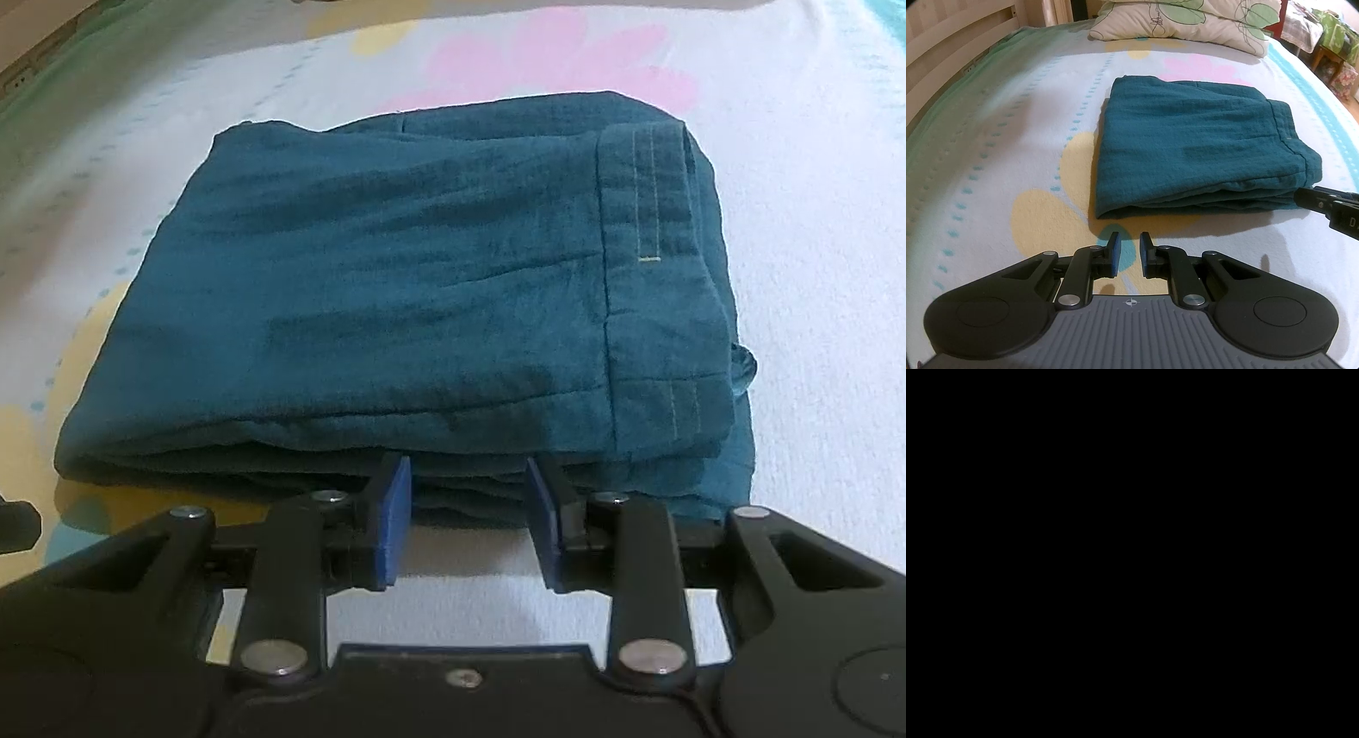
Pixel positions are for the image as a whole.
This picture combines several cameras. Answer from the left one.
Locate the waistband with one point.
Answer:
(651,204)

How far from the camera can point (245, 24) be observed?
2.008 ft

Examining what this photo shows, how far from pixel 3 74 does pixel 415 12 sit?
659mm

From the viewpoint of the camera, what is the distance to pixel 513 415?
146 millimetres

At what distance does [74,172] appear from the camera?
1.567 ft

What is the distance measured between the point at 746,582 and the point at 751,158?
29.0cm

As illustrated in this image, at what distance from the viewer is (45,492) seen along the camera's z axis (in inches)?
9.10

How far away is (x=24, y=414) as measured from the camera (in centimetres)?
27.6

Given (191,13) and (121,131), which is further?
(191,13)

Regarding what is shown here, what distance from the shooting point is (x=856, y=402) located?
0.201 metres

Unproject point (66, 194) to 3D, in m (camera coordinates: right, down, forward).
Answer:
(-0.326, -0.143, 0.456)

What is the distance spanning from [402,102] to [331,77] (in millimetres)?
94

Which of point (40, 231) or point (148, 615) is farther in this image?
point (40, 231)

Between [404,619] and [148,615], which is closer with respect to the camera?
[148,615]

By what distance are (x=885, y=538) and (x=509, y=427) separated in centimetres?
12.5

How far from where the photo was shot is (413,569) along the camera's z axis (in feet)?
0.588

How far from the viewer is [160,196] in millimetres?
411

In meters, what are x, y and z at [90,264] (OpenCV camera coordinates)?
(-0.241, -0.067, 0.375)
